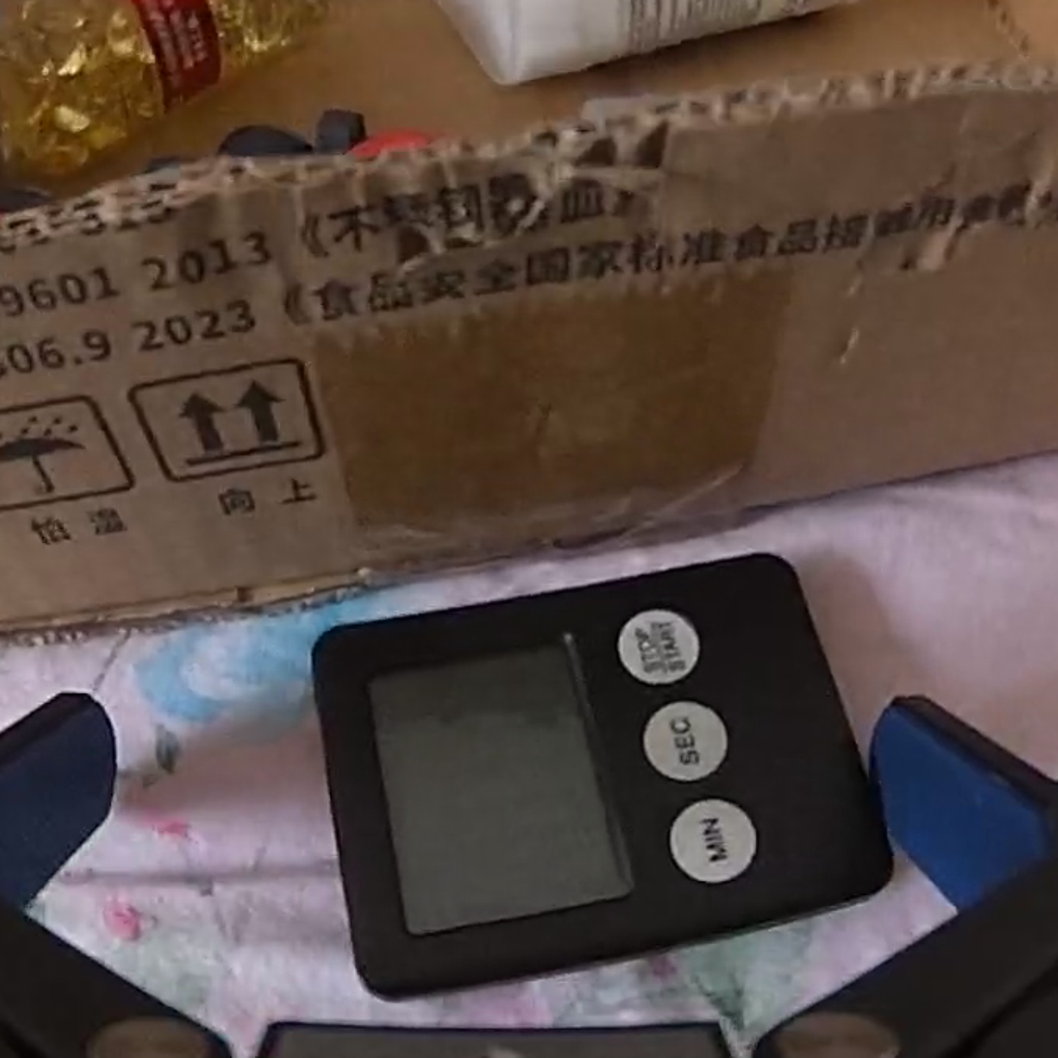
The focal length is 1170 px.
1. quick one: in the image, would the open cardboard box at pixel (820, 351) go down or up to get to the black digital timer at pixel (593, 773)?
Down.
2. Quick one: the black digital timer at pixel (593, 773) wider than 4.2 inches? Reply YES or NO.
NO.
3. To end up at the black digital timer at pixel (593, 773), should the open cardboard box at pixel (820, 351) be nudged left or right?
Left.
4. For reaching the capsule bottle at pixel (132, 7), does the open cardboard box at pixel (820, 351) go up or down in the picture?
Up.
5. Getting the capsule bottle at pixel (132, 7) to the open cardboard box at pixel (820, 351) means moving it which way on screen, right or left?
Right.
